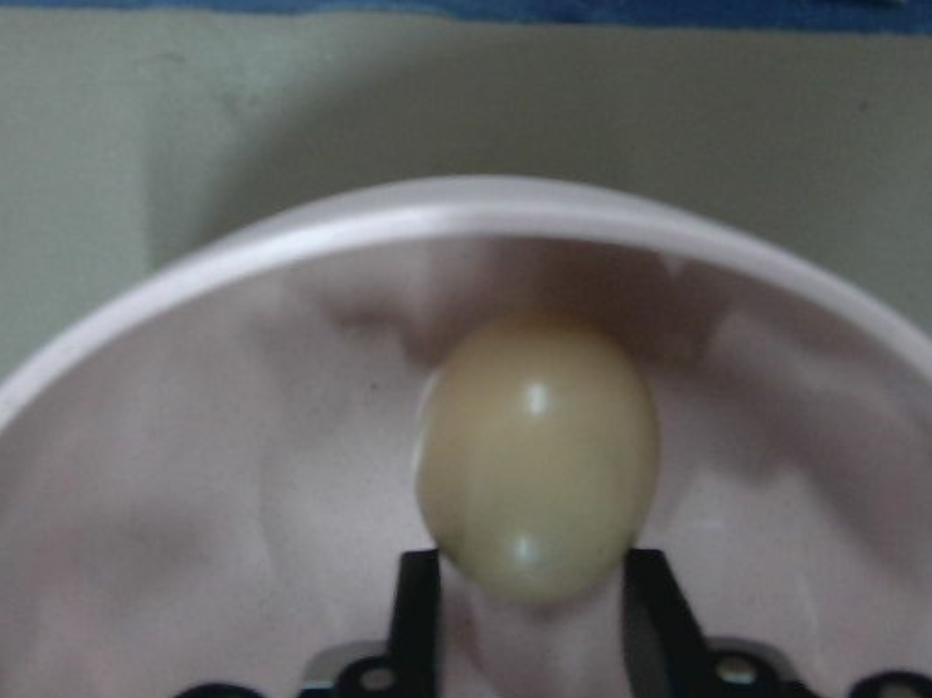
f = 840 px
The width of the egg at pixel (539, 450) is 42 millimetres.
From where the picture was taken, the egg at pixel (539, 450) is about 137 millimetres away.
